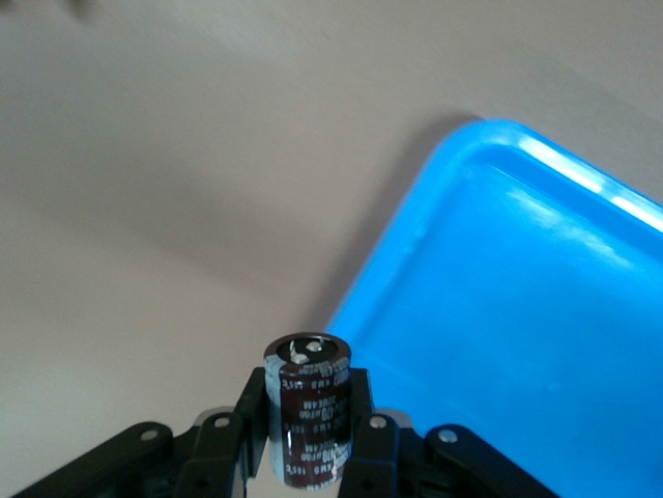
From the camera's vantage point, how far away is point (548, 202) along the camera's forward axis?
9.62 inches

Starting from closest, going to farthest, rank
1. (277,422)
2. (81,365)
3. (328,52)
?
(277,422), (328,52), (81,365)

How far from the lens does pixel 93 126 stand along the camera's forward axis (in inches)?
10.27

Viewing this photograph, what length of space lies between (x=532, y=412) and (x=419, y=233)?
16.5cm

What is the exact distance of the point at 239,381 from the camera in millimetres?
309

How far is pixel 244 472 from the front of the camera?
11.7cm

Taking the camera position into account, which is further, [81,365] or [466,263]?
[81,365]

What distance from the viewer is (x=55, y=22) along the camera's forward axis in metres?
0.244

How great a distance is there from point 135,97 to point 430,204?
0.196m

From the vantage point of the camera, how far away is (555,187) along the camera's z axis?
0.763ft

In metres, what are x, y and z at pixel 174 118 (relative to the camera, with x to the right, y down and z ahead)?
(-0.102, -0.086, 0.255)

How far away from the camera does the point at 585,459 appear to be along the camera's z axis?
290 millimetres

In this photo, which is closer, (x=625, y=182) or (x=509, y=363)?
(x=625, y=182)

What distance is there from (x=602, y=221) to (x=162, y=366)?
32.3 centimetres

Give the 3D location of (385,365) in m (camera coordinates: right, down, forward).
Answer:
(0.036, 0.080, 0.286)

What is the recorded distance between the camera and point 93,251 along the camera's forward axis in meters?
0.288

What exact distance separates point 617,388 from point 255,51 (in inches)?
12.76

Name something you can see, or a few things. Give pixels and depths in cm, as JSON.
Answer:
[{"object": "capacitor", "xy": [308, 408], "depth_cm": 13.2}]
